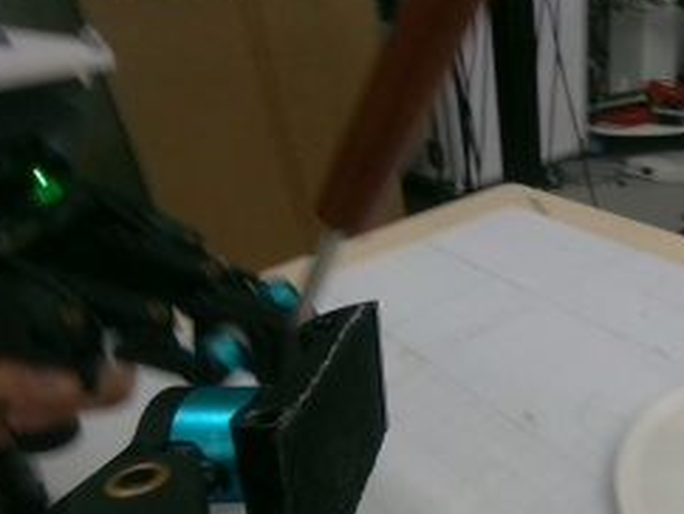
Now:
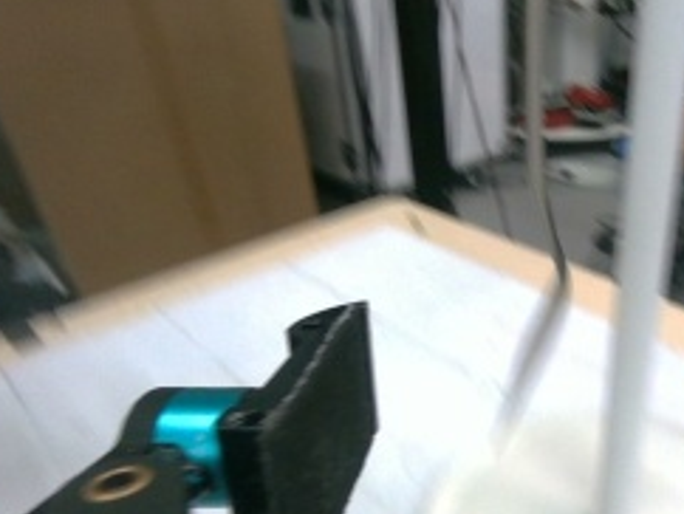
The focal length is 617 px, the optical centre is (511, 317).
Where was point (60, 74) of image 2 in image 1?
[179, 81]
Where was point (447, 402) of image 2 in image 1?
[609, 364]
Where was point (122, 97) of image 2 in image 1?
[232, 101]
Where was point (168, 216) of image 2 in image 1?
[269, 213]
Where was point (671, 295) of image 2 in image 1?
out of view
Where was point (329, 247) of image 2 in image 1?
[461, 225]
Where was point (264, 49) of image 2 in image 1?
[359, 52]
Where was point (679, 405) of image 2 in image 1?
out of view
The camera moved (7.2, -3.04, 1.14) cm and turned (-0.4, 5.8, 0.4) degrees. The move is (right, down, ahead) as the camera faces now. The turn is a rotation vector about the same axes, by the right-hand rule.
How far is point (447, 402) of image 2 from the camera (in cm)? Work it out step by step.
Match in image 1: (609, 364)
Lens distortion: small
Corrected for the turn = (609, 364) rotated by (0.4, -5.8, -0.4) degrees = (546, 359)
Shift in x = 546 - 447 = 99 px
Pixels from centre = 546 - 511 = 35 px
Depth = (focal length * move right - pixels from centre * move ahead) / shift = (617 * 7.2 - 35 * 1.14) / 99 = (4442.4 - 39.9) / 99 = 4402.5 / 99 = 44.5 cm
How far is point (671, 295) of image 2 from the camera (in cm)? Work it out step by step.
Match in image 1: out of view, so can't triangulate
Depth: about 185.5 cm
